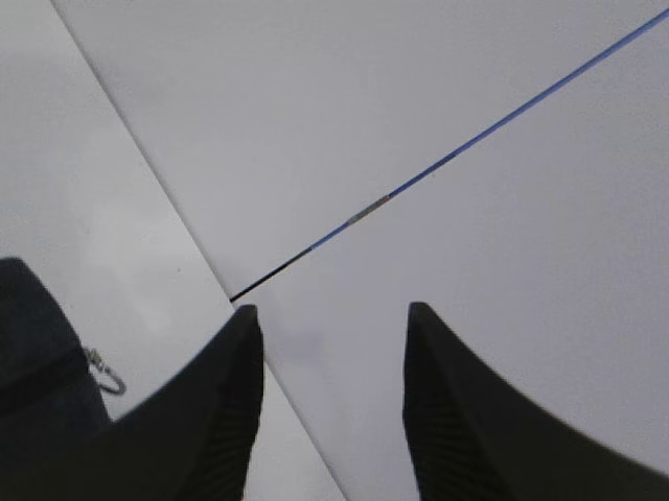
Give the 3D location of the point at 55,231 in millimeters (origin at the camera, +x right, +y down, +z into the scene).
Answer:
(-232, 0, 428)

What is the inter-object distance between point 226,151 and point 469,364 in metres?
0.433

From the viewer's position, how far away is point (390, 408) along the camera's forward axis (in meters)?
0.463

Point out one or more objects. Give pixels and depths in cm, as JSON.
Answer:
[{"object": "tiled wall", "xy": [315, 125], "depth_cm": 44.0}]

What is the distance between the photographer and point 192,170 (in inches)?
20.32

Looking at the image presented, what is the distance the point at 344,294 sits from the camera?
461 mm

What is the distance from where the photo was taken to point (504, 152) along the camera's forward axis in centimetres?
37.0

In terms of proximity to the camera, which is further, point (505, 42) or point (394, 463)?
point (394, 463)

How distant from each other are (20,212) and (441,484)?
42.9 cm

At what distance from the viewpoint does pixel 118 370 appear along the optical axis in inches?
15.82

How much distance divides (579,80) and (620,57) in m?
0.026

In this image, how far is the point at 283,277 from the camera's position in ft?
1.606

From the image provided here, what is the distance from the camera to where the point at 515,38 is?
1.152ft

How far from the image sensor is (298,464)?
477mm

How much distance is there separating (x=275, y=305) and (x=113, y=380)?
0.159m

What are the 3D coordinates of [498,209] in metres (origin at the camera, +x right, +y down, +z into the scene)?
(0.119, -0.017, 0.381)

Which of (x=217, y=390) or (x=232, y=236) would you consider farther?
(x=232, y=236)

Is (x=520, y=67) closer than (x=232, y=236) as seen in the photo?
Yes
